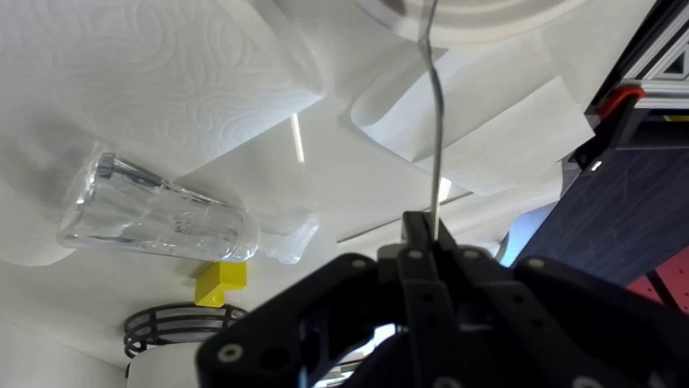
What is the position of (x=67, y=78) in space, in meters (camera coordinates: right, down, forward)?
(-0.144, -0.060, 0.203)

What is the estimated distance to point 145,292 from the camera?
438 millimetres

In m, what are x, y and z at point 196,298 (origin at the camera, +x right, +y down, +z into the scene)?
(-0.160, 0.109, 0.419)

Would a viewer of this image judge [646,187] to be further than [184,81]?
Yes

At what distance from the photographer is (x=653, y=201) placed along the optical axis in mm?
2316

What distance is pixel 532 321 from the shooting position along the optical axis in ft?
0.294

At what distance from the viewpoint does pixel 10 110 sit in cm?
21.5

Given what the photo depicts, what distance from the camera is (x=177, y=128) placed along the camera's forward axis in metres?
0.237

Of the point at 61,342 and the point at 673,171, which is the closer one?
the point at 61,342

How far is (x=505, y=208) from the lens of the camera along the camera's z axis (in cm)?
41.2

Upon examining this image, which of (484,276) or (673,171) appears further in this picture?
(673,171)

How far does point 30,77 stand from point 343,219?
0.252m

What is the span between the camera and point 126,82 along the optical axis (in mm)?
207

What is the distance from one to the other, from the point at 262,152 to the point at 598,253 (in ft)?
10.362

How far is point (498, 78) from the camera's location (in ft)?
0.846

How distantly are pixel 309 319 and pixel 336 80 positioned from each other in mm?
180

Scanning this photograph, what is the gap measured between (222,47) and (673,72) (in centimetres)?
42.1
